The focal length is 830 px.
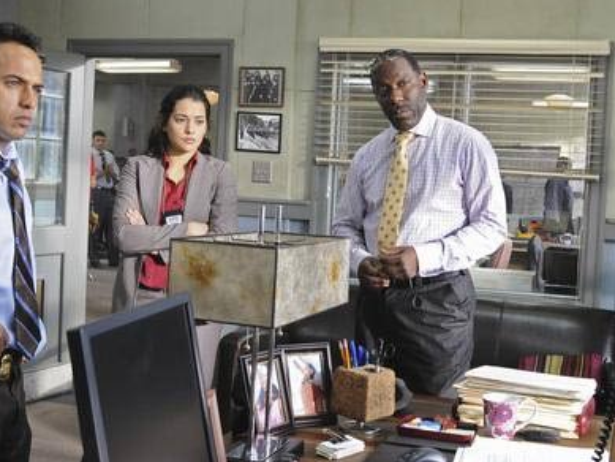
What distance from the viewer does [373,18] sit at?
207 inches

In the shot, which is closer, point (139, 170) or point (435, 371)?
point (435, 371)

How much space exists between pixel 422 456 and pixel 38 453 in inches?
111

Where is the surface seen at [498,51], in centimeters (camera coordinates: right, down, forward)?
(116, -109, 494)

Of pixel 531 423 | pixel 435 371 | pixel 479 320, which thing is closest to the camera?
pixel 531 423

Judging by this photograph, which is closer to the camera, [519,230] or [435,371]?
[435,371]

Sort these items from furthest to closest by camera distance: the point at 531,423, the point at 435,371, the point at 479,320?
the point at 479,320
the point at 435,371
the point at 531,423

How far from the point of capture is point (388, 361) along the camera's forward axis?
2.48 metres

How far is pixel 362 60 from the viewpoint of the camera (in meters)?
5.24

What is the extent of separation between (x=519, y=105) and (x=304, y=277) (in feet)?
12.1

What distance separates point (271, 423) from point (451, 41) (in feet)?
12.0

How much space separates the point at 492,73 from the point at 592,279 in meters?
1.38

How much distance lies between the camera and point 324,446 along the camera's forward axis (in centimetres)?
180

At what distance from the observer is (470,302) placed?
2612 mm

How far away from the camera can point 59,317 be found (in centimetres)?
506

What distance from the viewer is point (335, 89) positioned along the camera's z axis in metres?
5.30

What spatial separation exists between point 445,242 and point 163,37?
373 centimetres

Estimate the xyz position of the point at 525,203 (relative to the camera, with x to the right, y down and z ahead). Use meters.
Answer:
(1.35, -0.17, 5.04)

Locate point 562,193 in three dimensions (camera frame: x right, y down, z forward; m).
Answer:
(1.54, -0.22, 4.92)

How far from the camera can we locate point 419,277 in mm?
2505

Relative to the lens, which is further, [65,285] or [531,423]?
[65,285]

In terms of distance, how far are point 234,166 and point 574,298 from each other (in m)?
2.33

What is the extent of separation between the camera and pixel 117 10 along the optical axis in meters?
5.82
